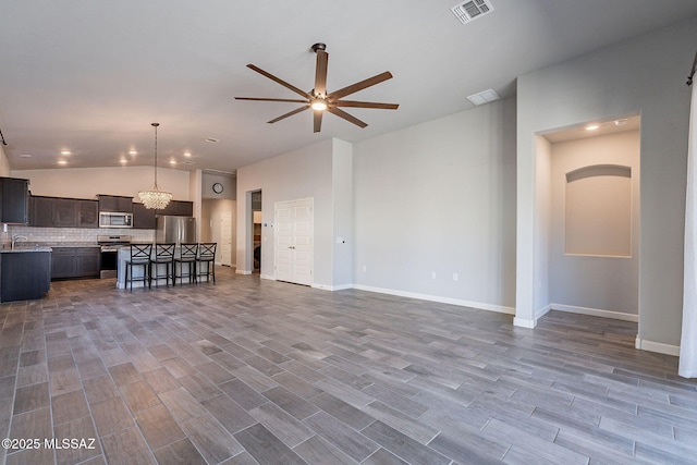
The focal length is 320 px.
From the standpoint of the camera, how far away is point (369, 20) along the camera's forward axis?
2984 mm

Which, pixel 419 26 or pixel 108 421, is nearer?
pixel 108 421

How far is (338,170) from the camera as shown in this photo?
691cm

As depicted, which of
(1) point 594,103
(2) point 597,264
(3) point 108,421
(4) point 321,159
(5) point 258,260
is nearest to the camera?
(3) point 108,421

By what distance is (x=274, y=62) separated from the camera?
3.63 m

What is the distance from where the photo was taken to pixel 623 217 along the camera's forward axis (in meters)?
4.86

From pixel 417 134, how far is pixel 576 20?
3078mm

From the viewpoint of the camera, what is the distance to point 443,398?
7.72ft

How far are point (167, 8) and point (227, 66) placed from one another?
3.25 ft

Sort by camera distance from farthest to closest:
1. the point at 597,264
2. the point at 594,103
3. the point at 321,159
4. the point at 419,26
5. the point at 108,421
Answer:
1. the point at 321,159
2. the point at 597,264
3. the point at 594,103
4. the point at 419,26
5. the point at 108,421

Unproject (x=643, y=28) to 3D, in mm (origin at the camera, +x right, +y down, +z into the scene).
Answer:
(3014, -2083, 3229)

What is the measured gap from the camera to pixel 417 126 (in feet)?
19.6

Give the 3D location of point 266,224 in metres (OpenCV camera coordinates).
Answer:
(-2.27, -0.21, 8.72)

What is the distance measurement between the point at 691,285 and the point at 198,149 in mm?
8376

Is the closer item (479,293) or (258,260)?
(479,293)

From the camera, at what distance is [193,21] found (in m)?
2.88

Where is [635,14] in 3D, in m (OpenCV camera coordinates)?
(2.72, -2.07, 2.99)

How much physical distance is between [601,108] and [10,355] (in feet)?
22.1

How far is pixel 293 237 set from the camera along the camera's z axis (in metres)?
7.82

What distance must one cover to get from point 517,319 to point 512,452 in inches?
109

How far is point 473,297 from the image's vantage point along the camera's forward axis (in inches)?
207

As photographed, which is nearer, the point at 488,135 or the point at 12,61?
the point at 12,61

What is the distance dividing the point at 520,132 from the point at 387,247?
323 centimetres
